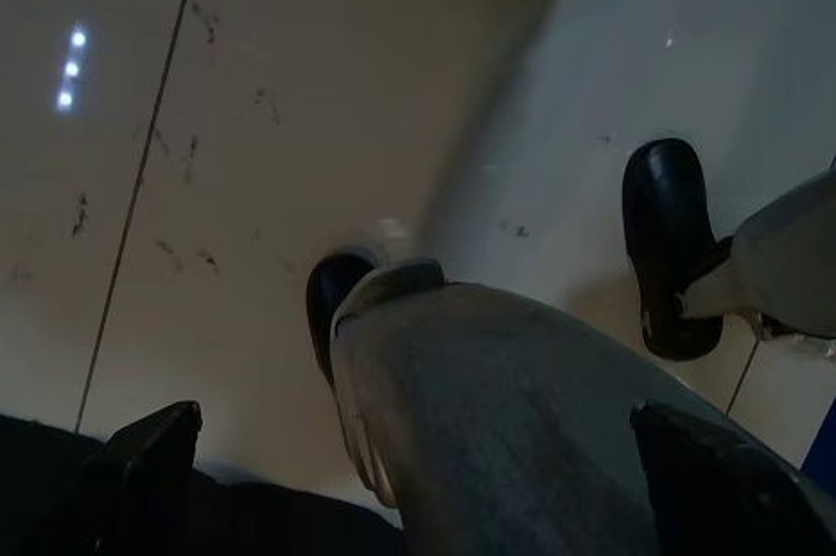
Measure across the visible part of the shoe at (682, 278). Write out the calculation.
Physical span ≈ 19.0 cm
Edges: (657, 142), (697, 356)
Span in pixels = √((697 - 657)² + (356 - 142)²) = 218 px
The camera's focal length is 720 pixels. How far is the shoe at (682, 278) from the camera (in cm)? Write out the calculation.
Distance = focal length × physical span / span in pixels = 720 × 19.0 / 218 = 62.8 cm
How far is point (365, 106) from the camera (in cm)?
58.1
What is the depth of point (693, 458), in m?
0.09
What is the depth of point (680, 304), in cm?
60.2
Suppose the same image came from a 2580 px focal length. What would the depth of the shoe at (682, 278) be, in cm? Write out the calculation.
Distance = focal length × physical span / span in pixels = 2580 × 19.0 / 218 = 224.9 cm
